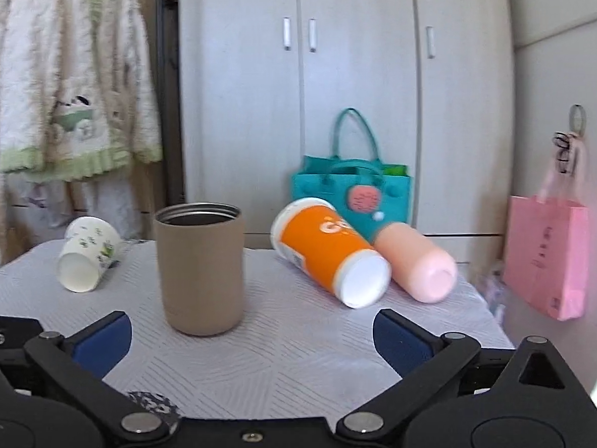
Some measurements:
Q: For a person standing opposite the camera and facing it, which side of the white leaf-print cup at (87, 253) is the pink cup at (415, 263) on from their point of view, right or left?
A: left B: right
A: A
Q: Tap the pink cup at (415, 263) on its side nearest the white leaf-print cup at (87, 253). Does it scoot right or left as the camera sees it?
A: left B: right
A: B
